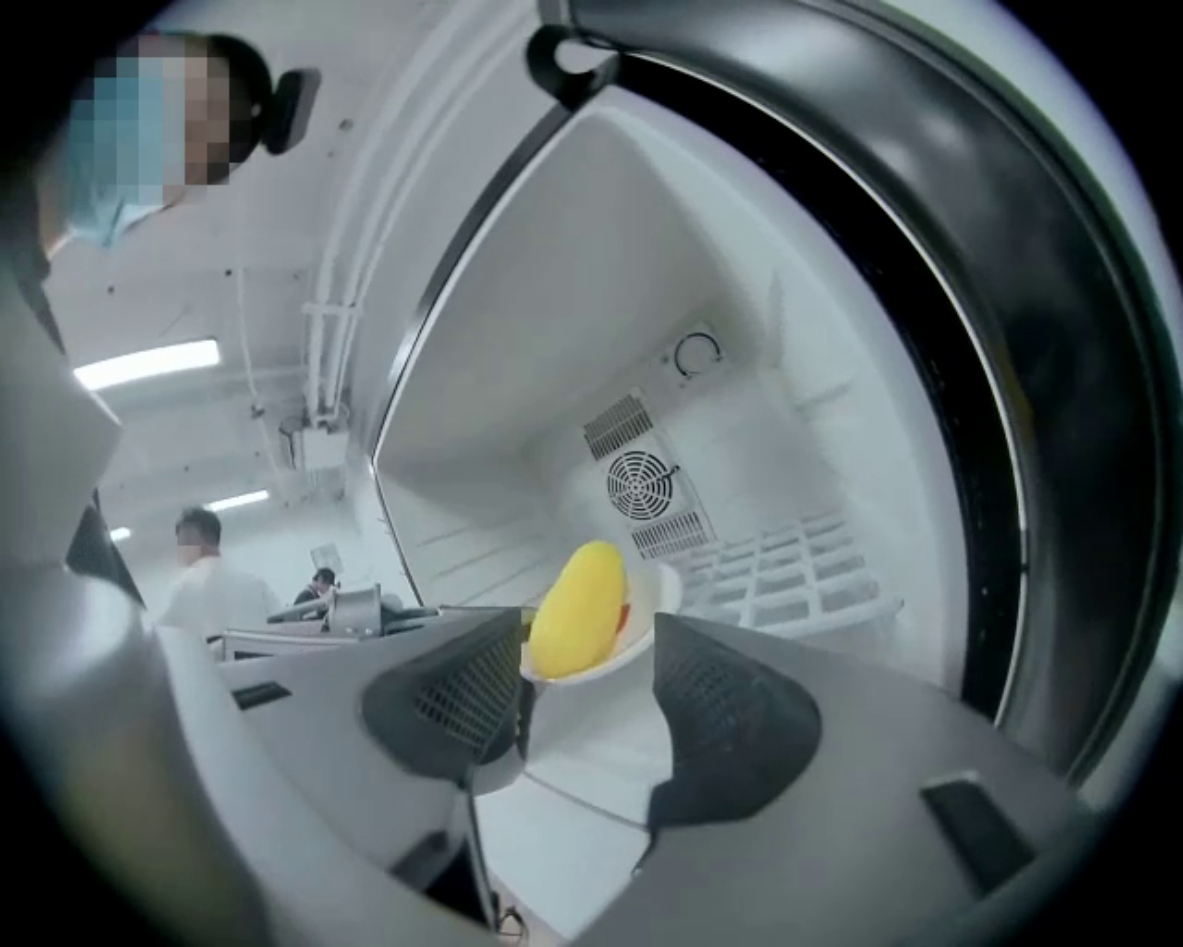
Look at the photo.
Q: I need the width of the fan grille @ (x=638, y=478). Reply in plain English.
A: Looks like 7.3 cm.
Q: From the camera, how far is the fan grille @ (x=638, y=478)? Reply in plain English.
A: It's 30.5 cm away.
